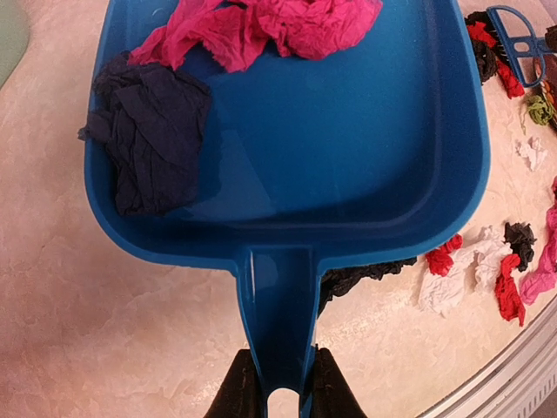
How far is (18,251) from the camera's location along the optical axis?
18.3 centimetres

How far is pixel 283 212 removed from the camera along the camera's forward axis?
0.093 meters

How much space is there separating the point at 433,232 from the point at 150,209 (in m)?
0.075

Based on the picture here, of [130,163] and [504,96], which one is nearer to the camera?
[130,163]

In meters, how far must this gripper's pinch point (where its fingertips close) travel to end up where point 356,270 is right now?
0.124

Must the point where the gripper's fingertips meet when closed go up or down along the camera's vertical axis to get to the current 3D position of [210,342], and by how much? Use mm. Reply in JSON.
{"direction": "down", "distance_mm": 42}

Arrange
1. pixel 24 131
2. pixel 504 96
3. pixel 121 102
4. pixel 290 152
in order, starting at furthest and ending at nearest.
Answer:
pixel 504 96
pixel 24 131
pixel 290 152
pixel 121 102

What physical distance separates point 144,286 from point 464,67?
21.6 cm

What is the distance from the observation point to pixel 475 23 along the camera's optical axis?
10.29 inches

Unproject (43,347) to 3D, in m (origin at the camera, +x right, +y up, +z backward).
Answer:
(-0.186, -0.108, -0.176)

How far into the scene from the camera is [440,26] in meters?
0.080

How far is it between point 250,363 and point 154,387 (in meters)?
0.157

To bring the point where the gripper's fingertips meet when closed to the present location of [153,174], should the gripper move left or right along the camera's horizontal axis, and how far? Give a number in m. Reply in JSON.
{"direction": "left", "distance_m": 0.034}

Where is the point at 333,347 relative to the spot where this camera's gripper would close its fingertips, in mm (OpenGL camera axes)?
(39, -51, -115)

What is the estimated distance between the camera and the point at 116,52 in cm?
8.2

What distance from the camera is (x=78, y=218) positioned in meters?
0.196

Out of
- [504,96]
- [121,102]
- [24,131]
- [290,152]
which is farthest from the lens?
[504,96]

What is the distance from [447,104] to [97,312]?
23.8 cm

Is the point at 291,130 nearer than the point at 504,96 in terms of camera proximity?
Yes

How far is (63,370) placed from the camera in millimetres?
176

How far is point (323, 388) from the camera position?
0.224ft

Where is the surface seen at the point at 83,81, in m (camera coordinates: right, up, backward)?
(-0.167, 0.109, -0.210)

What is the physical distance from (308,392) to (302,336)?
0.018 metres

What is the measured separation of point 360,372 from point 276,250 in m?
0.187

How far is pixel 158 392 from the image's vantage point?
0.186 meters

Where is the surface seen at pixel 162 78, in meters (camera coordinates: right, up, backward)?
(-0.032, 0.036, -0.076)

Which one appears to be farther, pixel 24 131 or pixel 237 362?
pixel 24 131
